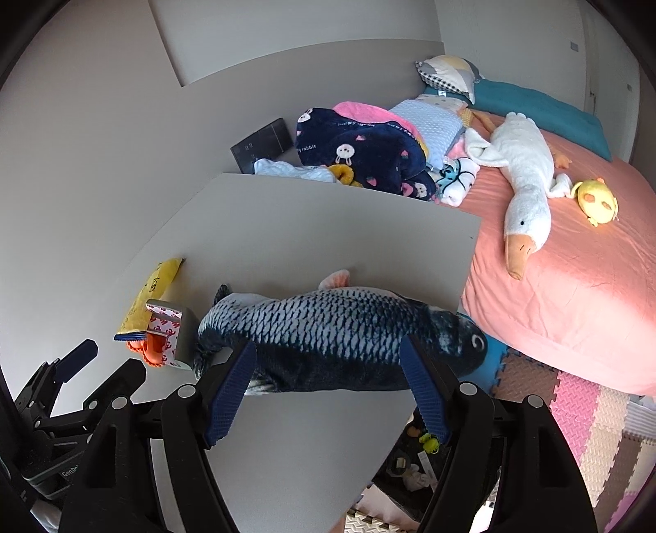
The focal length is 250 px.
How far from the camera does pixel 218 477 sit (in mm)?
139

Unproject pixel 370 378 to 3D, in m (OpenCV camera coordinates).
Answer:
(0.024, 0.058, 0.133)

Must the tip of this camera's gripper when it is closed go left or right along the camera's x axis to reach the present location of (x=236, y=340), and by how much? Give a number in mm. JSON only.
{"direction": "left", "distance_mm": 58}

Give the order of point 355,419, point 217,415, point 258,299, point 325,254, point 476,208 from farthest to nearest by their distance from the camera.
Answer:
point 476,208, point 325,254, point 258,299, point 355,419, point 217,415

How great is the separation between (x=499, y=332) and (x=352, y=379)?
83.8 cm

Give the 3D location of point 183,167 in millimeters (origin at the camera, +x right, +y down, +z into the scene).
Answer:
(-282, -213, 401)

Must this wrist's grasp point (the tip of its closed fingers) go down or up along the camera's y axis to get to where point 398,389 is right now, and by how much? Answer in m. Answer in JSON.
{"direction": "down", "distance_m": 0.032}

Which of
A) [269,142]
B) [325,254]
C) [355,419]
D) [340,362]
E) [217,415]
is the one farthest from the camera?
[269,142]

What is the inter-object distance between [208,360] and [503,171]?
3.158 ft

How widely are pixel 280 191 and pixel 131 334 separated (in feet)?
0.93

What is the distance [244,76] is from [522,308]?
37.86 inches

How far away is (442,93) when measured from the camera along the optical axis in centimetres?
118.0

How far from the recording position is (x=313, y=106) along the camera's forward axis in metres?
0.61

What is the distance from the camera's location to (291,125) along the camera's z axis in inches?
22.93

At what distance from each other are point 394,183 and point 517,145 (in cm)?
60.4

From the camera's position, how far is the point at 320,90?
606 millimetres

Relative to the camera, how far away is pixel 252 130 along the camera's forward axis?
1.630 ft

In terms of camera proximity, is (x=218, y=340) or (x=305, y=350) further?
(x=218, y=340)

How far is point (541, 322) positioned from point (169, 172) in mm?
1046

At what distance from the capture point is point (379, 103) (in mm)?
899

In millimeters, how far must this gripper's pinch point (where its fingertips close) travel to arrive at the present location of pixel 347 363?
16

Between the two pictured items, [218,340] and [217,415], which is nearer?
[217,415]

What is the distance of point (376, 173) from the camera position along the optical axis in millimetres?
449

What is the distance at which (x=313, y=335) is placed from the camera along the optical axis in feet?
0.46

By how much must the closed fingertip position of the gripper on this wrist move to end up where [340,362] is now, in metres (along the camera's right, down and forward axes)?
(0.006, 0.011, 0.005)

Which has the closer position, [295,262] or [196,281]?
[295,262]

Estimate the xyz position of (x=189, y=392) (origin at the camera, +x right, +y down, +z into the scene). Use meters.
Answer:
(-0.047, 0.040, 0.070)
